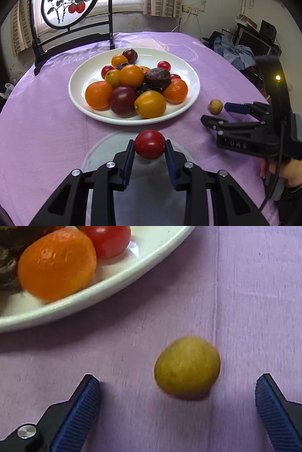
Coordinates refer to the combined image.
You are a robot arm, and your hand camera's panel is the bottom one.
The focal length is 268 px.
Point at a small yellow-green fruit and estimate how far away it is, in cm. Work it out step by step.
Pixel: (186, 367)
Opposite edges: (172, 396), (203, 339)
Span in pixels = √((203 - 172)² + (396 - 339)²) = 65 px
Physical span ≈ 2.8 cm
Depth = focal length · physical span / span in pixels = 268 · 2.8 / 65 = 11.5 cm
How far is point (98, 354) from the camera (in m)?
0.132
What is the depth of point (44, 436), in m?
0.073
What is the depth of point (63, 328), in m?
0.139
